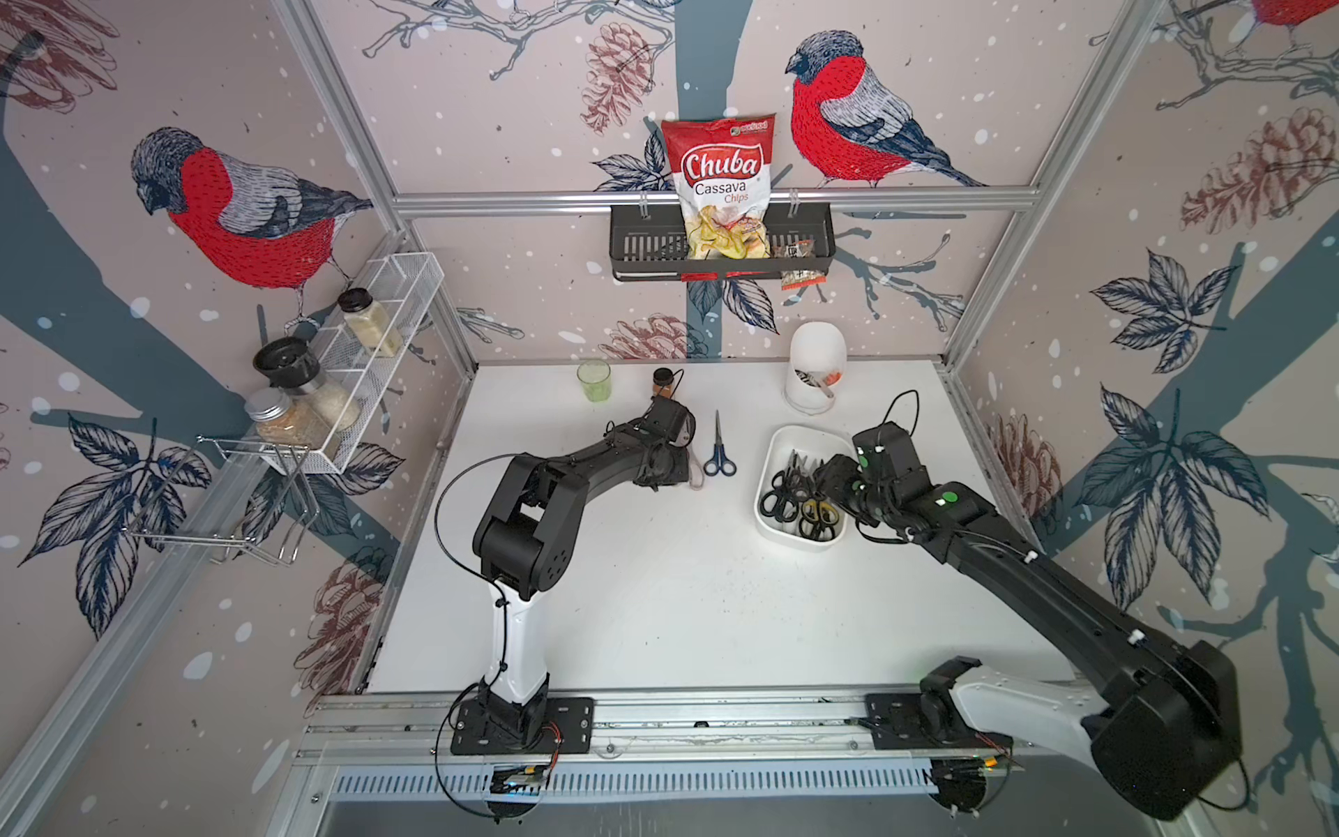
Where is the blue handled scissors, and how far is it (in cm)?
(720, 463), 104.0 cm
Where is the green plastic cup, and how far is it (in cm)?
(595, 376), 113.4 cm
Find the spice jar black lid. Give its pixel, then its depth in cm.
(363, 314), 73.9 cm
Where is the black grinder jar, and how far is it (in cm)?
(328, 397), 68.1 cm
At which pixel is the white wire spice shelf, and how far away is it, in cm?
(378, 312), 75.9 cm
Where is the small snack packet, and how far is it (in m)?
(789, 279), 0.909 m
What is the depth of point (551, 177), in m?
0.93
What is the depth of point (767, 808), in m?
0.70
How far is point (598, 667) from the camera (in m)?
0.81
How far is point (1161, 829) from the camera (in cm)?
67.3
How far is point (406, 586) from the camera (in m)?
0.90
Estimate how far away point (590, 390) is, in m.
1.17
